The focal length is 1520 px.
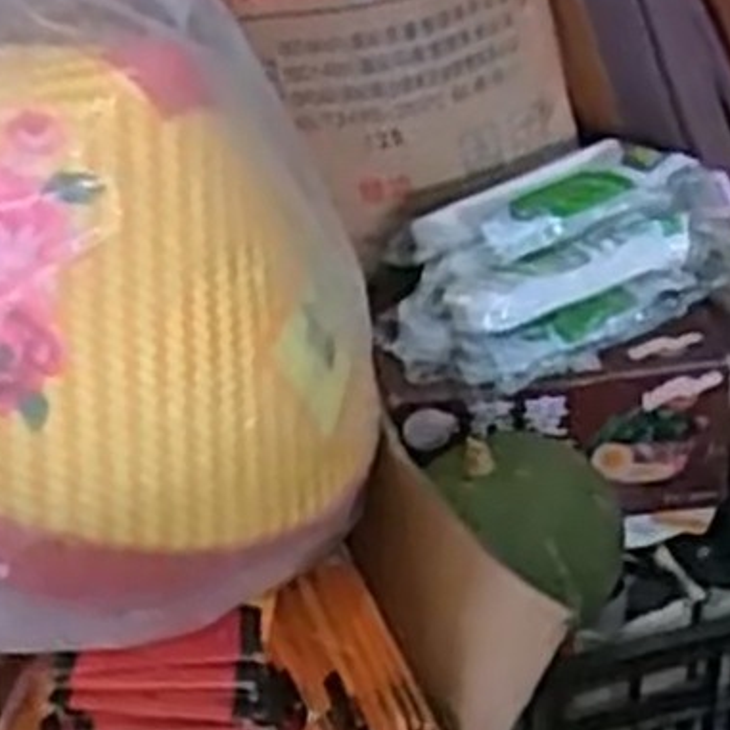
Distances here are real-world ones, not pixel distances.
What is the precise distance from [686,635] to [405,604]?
0.233 m

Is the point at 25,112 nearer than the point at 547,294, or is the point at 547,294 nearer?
the point at 25,112

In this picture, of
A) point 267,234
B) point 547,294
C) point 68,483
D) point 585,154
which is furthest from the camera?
point 585,154

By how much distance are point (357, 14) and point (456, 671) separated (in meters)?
0.485

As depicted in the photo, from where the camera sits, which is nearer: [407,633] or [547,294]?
[407,633]

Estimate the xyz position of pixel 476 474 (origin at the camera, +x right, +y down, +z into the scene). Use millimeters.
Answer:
(72, 71, 975)

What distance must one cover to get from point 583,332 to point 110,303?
1.311 feet

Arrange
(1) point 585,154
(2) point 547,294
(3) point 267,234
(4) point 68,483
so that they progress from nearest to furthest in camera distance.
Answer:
(4) point 68,483, (3) point 267,234, (2) point 547,294, (1) point 585,154

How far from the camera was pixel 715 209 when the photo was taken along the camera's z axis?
112.0 centimetres

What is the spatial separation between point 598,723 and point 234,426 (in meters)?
0.391

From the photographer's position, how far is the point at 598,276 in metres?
1.066

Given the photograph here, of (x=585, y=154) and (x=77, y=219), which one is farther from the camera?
(x=585, y=154)

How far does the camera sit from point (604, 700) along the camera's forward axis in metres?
1.032

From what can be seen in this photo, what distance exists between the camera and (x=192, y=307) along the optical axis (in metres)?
0.807

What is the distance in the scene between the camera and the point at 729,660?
107.0 cm

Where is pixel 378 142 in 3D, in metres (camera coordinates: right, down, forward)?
(0.011, -0.165, 1.145)

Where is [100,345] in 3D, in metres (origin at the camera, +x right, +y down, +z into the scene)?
(-0.132, -0.009, 0.779)

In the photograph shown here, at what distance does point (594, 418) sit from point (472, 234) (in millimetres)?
158

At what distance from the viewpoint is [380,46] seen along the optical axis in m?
1.091

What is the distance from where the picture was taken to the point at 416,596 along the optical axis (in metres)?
0.901

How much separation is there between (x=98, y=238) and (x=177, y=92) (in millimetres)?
101

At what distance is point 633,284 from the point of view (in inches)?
42.91

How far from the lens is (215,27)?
0.914 meters
